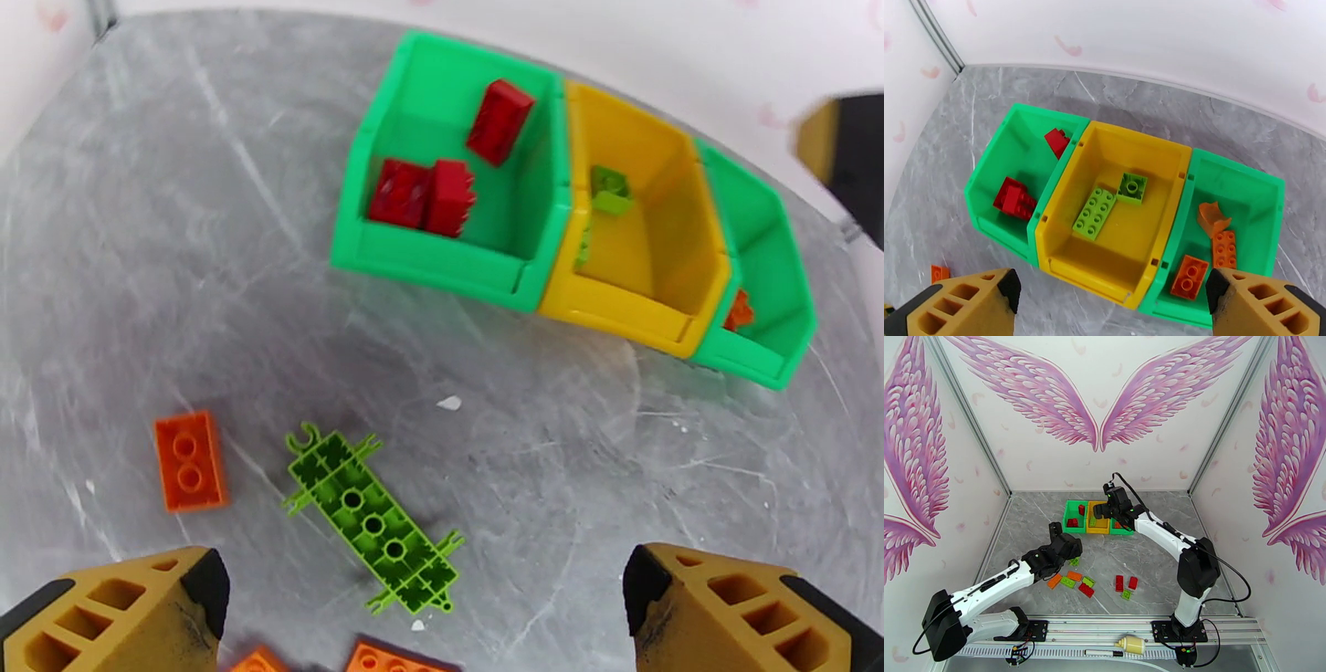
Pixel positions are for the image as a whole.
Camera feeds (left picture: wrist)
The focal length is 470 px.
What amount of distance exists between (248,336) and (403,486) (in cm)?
12.2

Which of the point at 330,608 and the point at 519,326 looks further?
the point at 519,326

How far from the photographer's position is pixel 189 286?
0.839ft

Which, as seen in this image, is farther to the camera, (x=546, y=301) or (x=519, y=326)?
(x=519, y=326)

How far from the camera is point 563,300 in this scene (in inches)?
10.10

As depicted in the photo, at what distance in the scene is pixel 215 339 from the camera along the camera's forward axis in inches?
9.78

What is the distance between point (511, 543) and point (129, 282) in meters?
0.283

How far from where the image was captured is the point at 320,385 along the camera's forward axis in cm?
25.3

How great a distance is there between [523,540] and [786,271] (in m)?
0.315

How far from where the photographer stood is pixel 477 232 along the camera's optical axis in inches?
12.09

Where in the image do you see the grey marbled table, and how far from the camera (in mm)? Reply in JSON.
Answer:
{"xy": [574, 442], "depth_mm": 272}

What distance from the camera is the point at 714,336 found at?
0.267 metres

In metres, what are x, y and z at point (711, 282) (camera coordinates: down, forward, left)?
(-0.044, 0.254, -0.184)

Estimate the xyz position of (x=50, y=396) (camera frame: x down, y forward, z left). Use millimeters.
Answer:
(29, 210, 236)

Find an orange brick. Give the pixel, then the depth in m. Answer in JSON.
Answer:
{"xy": [190, 459], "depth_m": 0.203}

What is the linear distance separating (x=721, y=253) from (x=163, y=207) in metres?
0.381

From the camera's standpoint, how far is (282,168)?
0.299 m

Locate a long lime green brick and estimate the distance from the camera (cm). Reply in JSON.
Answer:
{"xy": [372, 520], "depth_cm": 21.6}

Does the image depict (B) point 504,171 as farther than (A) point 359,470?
Yes

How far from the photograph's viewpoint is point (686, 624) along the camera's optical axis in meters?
0.062
